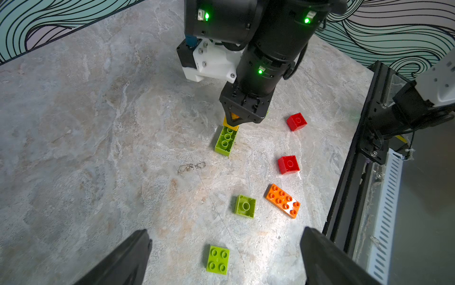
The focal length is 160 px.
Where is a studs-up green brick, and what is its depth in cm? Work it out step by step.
Location: (218, 256)
Endpoints: (208, 258), (228, 262)
Size in pixels = sqrt((228 - 208)^2 + (262 - 258)^2) = 20 px
Actual size: about 3.2 cm
Distance from the camera = focal length * actual size / size in pixels = 160 * 3.2 / 20 = 25.6 cm
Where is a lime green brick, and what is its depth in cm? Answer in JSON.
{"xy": [226, 139], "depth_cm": 33.7}
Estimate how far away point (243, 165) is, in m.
0.334
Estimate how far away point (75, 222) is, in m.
0.250
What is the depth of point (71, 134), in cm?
30.0
